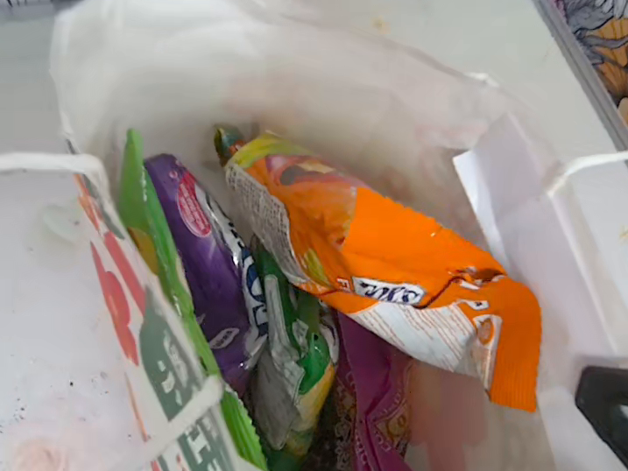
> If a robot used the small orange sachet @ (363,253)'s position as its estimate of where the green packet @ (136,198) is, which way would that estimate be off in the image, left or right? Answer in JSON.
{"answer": "right"}
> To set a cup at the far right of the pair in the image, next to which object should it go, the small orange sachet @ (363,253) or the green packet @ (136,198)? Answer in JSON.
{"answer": "the small orange sachet"}
